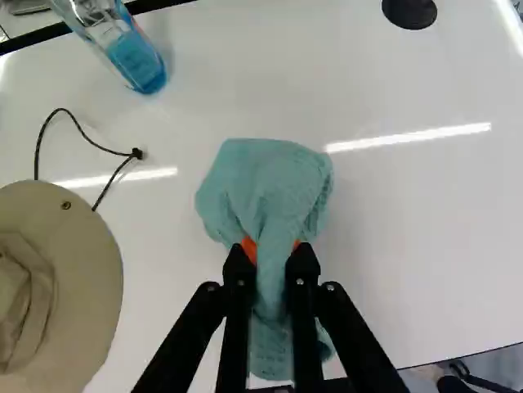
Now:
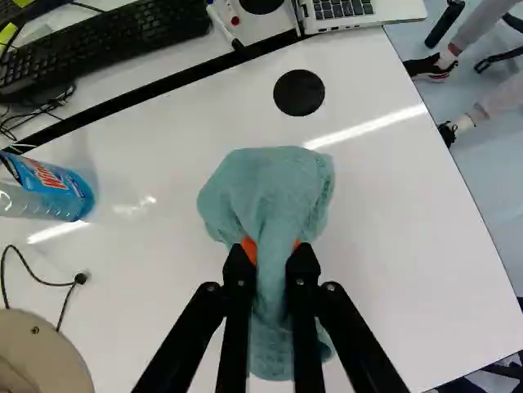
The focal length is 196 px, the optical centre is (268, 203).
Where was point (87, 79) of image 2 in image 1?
out of view
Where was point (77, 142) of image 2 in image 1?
[157, 23]
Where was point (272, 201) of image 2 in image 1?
moved
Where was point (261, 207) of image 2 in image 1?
moved
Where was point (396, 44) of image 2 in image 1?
hidden
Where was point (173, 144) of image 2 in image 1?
[263, 36]
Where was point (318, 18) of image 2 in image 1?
out of view
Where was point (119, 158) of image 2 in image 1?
[201, 42]
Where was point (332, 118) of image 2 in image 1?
[442, 37]
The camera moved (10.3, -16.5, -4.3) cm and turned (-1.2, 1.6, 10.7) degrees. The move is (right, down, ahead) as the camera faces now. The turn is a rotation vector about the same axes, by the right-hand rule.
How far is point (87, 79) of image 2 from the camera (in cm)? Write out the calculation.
Match in image 1: out of view, so can't triangulate
Depth ≈ 37.7 cm
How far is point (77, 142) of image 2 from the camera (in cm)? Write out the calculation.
Match in image 1: (157, 23)
Lens distortion: too large to triangulate
Depth ≈ 36.4 cm
